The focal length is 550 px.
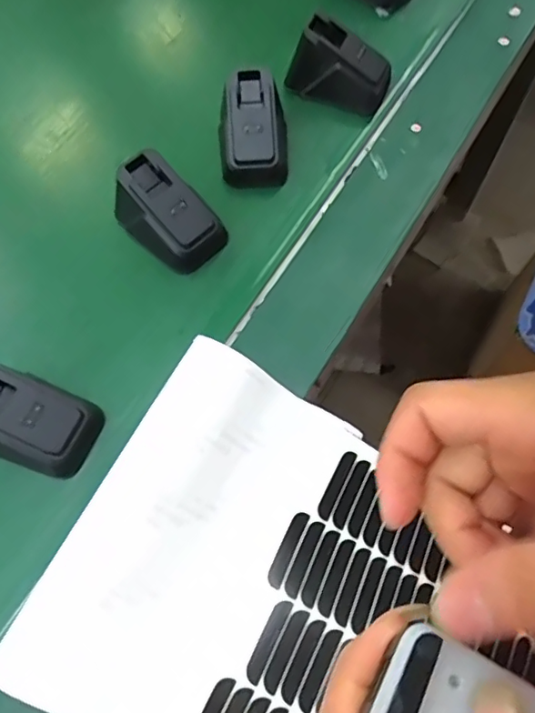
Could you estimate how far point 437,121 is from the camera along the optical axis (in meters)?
0.377

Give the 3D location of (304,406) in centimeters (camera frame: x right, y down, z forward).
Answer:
(1.9, 2.6, 28.9)

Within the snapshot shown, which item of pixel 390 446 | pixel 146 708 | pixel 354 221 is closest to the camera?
pixel 390 446

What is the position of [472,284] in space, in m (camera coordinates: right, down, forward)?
(0.432, -0.152, 1.160)

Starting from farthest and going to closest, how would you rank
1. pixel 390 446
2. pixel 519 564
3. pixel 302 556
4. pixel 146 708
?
pixel 302 556 → pixel 146 708 → pixel 390 446 → pixel 519 564

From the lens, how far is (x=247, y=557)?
0.849 feet

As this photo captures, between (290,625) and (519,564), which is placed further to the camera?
(290,625)

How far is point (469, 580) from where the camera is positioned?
165mm

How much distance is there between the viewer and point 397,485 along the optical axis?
18.7cm

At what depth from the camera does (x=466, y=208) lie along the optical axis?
114.6 cm

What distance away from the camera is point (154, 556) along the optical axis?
241 millimetres

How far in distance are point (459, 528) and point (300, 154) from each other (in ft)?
0.915

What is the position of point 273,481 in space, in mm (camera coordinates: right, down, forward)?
(3, 62, 272)

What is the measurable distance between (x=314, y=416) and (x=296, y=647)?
4.28 inches

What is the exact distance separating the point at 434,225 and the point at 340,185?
894 mm

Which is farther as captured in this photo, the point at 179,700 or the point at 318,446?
the point at 318,446

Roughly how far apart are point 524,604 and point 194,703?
154mm

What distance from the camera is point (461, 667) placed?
6.53 inches

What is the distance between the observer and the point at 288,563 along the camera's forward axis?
10.41 inches

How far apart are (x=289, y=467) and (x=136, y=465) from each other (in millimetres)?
76

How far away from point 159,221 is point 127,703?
0.240 metres

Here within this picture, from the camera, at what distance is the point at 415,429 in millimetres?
184

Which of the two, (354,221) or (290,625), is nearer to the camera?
(290,625)
